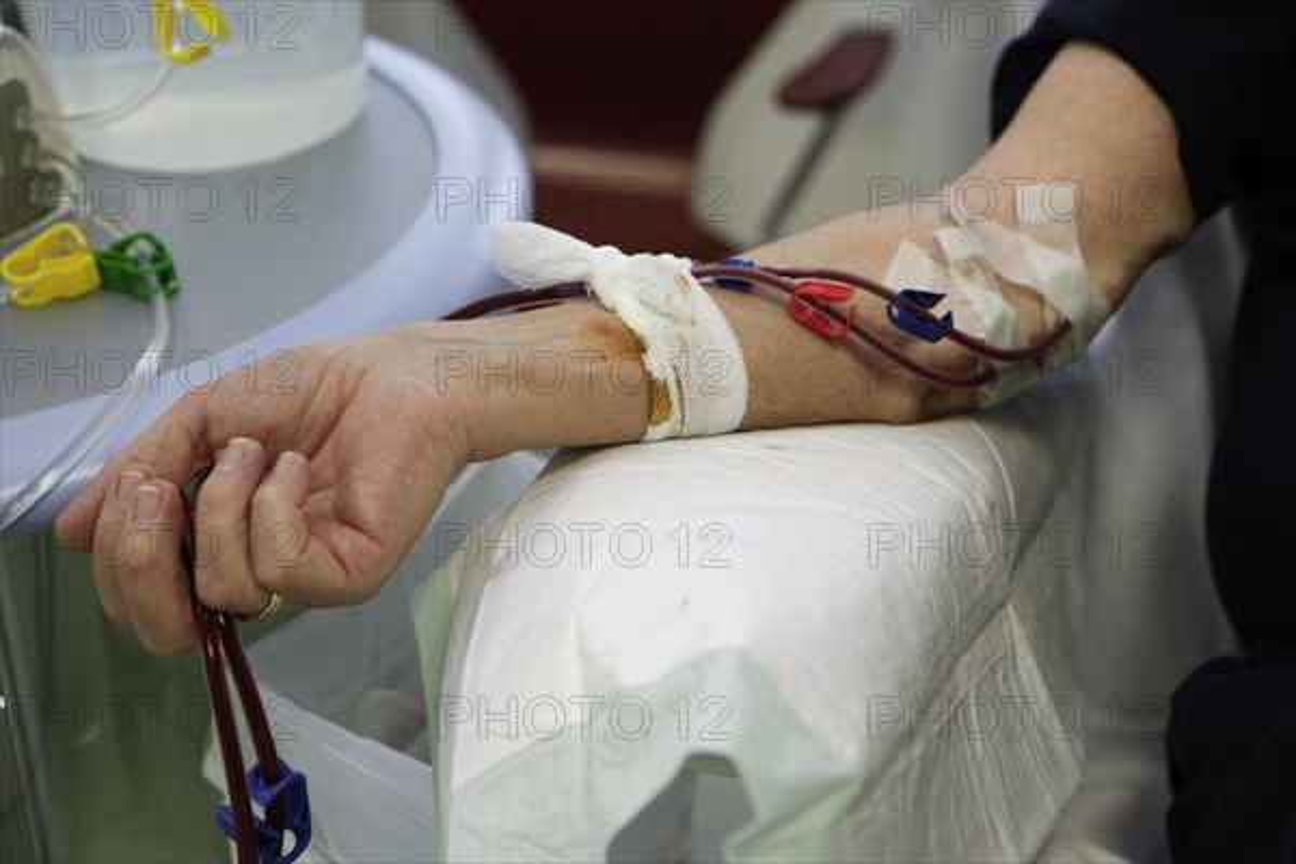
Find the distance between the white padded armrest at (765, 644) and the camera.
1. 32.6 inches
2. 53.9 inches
1
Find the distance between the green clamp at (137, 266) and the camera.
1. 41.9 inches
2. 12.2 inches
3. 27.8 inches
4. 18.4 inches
1
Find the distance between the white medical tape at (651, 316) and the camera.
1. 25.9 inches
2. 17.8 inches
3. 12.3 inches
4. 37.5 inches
4
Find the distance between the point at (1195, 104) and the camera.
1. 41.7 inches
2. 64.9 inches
1
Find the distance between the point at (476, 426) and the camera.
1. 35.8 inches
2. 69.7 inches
1
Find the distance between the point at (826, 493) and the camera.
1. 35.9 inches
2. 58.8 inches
1
